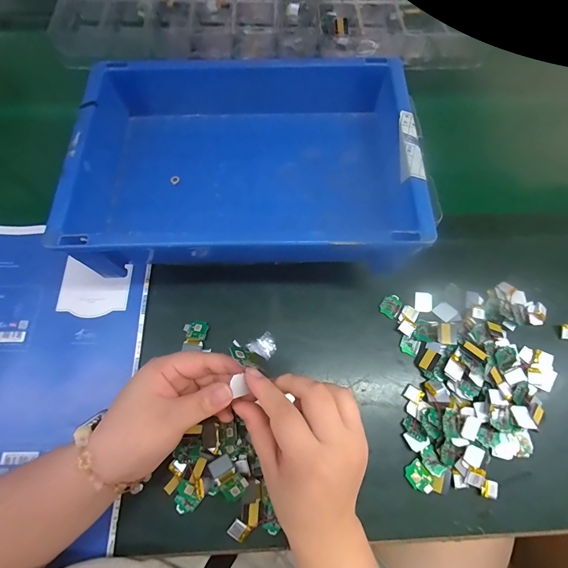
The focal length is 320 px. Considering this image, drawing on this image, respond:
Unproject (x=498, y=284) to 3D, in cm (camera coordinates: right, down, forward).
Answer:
(24.2, 0.0, 36.4)

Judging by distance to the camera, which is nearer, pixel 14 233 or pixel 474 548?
pixel 474 548

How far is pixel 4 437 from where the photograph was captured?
12.34 inches

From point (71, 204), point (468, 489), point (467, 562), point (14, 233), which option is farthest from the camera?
point (14, 233)

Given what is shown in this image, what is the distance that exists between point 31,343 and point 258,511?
0.953 feet

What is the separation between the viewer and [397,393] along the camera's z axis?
1.083ft

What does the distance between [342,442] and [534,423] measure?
0.218 meters

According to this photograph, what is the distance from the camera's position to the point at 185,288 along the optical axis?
0.367 meters

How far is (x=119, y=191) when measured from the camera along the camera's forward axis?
0.323 m

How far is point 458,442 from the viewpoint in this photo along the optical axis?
0.303 m

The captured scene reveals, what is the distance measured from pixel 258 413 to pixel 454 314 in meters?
0.238

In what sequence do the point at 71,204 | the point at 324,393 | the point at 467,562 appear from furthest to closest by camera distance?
1. the point at 467,562
2. the point at 71,204
3. the point at 324,393

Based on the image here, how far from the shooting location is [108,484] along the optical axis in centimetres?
23.7

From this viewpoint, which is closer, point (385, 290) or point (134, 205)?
point (134, 205)

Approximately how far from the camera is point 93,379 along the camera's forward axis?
342 mm

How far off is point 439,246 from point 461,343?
0.396ft

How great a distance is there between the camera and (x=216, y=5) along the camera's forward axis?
1.458 ft

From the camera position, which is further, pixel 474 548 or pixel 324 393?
pixel 474 548

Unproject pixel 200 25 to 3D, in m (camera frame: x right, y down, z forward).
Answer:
(-0.113, -0.351, 0.437)

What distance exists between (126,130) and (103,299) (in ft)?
0.618

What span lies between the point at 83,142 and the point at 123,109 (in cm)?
8.0

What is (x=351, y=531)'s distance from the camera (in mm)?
238

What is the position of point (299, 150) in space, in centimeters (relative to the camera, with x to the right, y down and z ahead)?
(1.7, -14.7, 35.4)
